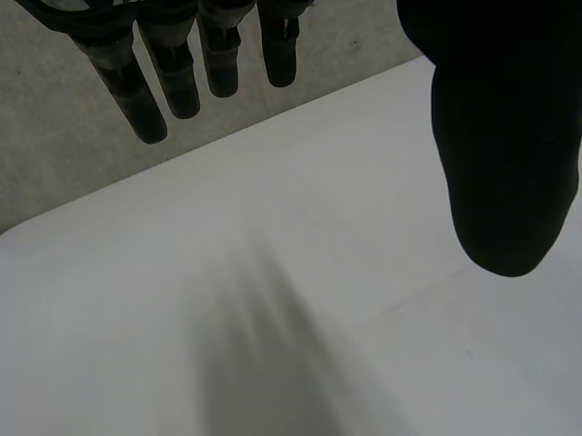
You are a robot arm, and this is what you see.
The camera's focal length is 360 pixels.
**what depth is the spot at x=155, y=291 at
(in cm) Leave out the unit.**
37.3

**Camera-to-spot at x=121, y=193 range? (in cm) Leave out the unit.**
62.4

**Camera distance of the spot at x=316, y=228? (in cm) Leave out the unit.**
38.0

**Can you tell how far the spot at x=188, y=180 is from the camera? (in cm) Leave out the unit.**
58.5

